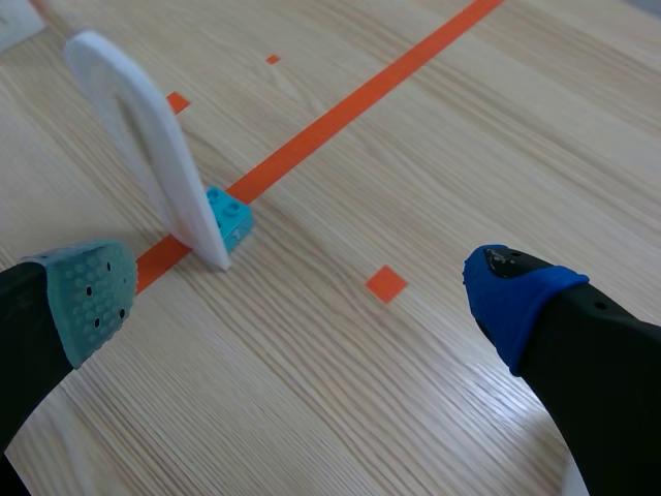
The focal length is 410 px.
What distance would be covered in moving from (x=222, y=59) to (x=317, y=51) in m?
0.08

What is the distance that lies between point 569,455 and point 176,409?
214 mm

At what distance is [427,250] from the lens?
0.27 meters

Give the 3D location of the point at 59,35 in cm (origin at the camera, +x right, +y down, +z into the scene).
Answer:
(-24.3, -18.4, 34.8)

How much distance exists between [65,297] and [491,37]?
39.7 cm

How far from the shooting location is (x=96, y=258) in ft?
0.32

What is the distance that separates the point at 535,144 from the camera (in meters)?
0.31

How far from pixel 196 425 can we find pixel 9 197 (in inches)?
8.14

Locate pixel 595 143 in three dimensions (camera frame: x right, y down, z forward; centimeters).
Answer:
(20.3, -8.1, 31.4)

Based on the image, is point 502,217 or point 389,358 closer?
point 389,358

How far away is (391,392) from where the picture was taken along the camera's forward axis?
228 mm

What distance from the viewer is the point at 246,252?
0.26 meters

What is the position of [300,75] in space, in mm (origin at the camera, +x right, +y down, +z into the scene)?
(-31, -141, 335)

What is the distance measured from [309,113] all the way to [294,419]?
0.726 ft

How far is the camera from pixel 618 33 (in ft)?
1.23

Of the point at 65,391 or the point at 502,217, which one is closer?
the point at 65,391

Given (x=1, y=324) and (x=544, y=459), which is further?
(x=544, y=459)

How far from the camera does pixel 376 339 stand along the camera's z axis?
0.790ft

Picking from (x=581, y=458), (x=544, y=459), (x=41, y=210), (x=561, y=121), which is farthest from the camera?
(x=561, y=121)

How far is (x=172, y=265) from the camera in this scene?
0.843 ft

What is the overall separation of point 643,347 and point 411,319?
0.19 m

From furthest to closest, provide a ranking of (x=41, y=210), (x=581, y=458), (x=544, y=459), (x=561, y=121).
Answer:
(x=561, y=121), (x=41, y=210), (x=544, y=459), (x=581, y=458)

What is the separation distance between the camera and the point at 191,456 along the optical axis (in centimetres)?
21.0
